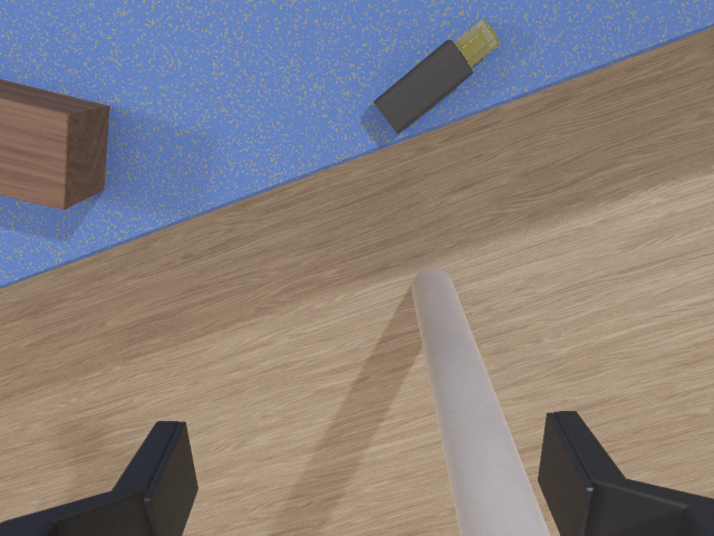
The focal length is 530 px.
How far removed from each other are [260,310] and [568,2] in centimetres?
104.1

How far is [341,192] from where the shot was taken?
1090 millimetres

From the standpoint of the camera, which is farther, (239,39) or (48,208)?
(48,208)

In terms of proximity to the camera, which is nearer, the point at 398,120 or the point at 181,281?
the point at 398,120

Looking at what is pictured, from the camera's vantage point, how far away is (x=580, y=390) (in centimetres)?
125.9

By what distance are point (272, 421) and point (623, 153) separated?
97.9 centimetres

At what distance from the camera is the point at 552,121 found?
1033 millimetres

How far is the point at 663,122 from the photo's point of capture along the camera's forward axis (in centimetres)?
103.1

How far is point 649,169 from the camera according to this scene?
3.492ft

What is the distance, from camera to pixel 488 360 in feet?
4.041

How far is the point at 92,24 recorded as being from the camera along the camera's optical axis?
0.223 m

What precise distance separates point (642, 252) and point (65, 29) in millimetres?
1163

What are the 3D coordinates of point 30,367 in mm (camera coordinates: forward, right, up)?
(1256, -768, -235)

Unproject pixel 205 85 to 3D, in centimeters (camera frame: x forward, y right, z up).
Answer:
(23.1, -6.6, 7.9)

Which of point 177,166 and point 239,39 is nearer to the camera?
point 239,39

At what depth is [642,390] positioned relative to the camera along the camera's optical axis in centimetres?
125.7

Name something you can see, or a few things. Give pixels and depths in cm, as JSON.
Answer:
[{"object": "plug", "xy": [435, 76], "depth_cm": 21.7}]

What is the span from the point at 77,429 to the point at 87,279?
415 millimetres
